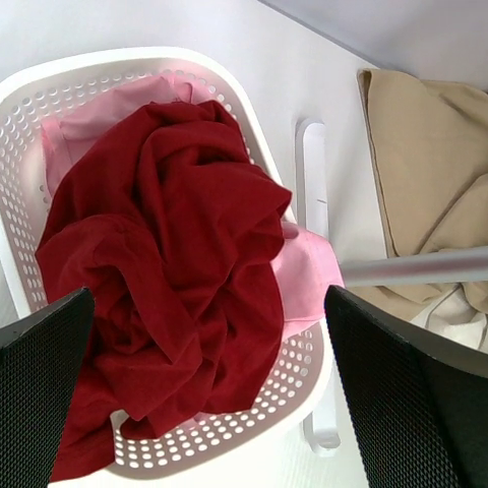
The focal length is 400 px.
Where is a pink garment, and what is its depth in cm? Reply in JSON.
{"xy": [69, 136], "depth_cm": 37.7}
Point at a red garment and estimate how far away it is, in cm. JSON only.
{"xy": [164, 223], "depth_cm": 29.3}
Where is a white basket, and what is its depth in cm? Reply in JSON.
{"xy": [6, 141], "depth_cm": 33.5}
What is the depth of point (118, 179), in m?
0.293
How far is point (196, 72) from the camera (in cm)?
36.7
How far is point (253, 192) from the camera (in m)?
0.295
